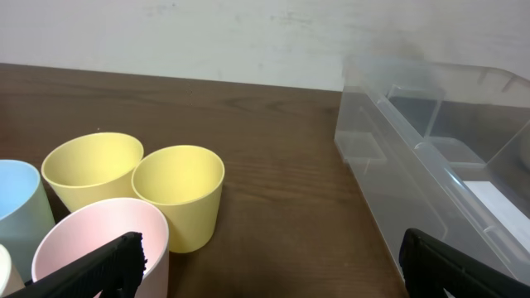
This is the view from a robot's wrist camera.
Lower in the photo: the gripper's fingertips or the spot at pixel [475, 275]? the spot at pixel [475, 275]
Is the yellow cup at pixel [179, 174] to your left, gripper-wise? yes
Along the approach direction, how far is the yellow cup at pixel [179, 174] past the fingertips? 164 millimeters
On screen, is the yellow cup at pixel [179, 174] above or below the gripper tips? above
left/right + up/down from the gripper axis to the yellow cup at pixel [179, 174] 89 millimeters to the left; 71 millimeters down
